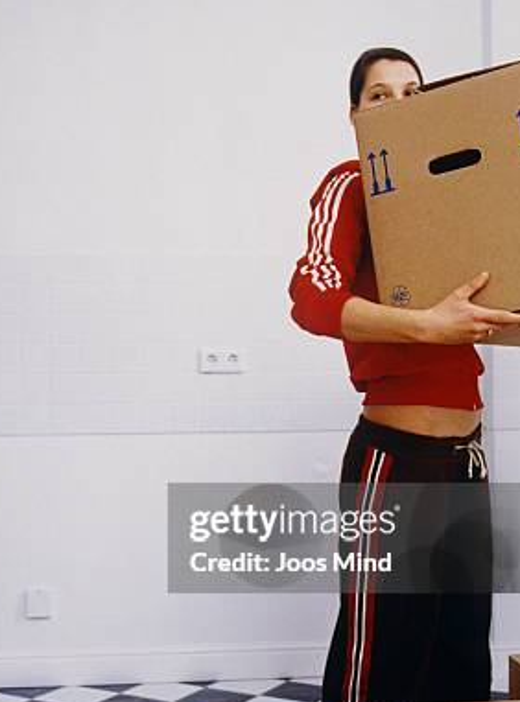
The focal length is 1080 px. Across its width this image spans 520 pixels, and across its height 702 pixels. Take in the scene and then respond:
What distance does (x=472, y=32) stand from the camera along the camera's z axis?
11.2 ft

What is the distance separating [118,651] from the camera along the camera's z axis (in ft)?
10.5

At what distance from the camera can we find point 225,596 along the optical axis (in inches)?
129

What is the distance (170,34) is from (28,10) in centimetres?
43

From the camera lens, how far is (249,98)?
10.8 feet

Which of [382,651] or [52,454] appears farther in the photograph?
[52,454]

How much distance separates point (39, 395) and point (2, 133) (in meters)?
0.78

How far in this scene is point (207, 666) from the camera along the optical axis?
3241 mm

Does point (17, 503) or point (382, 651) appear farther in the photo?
point (17, 503)

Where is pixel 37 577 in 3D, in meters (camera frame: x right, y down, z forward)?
(-0.66, 0.67, 3.17)

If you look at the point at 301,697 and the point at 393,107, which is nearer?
the point at 393,107

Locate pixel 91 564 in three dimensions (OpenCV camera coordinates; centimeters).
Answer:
(-50, 64, 320)

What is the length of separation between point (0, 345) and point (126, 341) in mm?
370

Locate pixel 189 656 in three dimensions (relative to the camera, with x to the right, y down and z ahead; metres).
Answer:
(-0.21, 0.92, 3.24)

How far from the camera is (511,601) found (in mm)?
3380

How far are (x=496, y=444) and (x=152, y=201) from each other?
4.23 feet

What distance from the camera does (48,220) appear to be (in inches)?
126

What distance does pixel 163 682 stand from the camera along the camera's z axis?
10.5 ft

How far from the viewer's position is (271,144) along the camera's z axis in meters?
3.32

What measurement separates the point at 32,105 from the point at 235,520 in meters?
1.38

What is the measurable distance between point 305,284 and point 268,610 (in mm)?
1852
